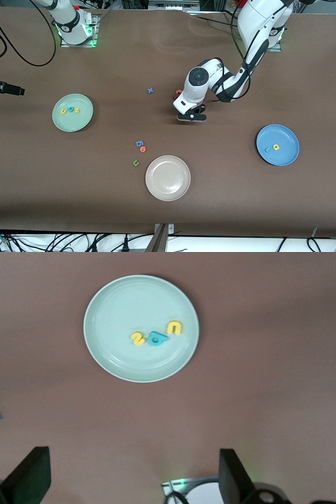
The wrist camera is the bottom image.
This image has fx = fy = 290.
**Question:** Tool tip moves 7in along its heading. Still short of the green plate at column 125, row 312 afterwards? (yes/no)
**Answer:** Yes.

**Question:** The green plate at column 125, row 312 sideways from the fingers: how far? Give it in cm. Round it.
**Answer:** Left: 4cm.

